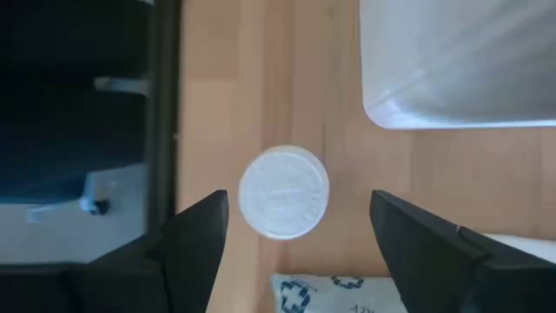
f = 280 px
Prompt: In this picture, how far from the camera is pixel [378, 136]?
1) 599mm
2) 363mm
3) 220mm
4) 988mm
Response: 3

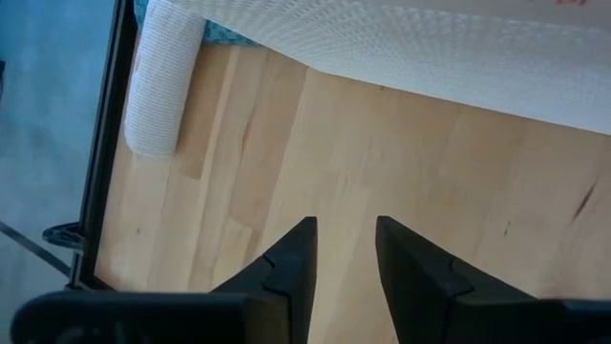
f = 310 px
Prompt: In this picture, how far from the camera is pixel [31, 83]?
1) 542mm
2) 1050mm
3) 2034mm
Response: 3

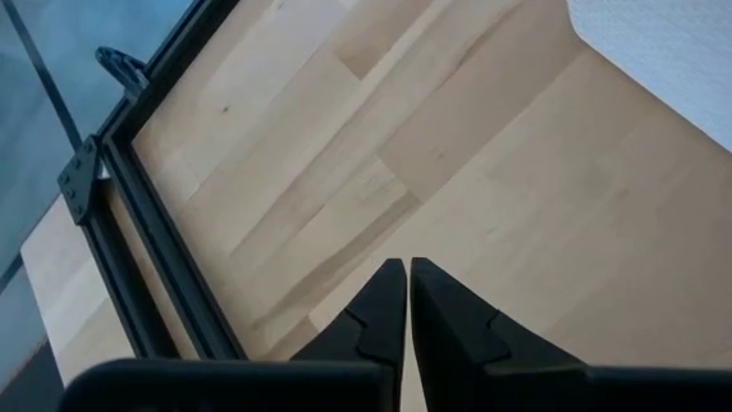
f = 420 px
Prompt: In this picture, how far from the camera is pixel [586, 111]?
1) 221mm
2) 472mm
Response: 1

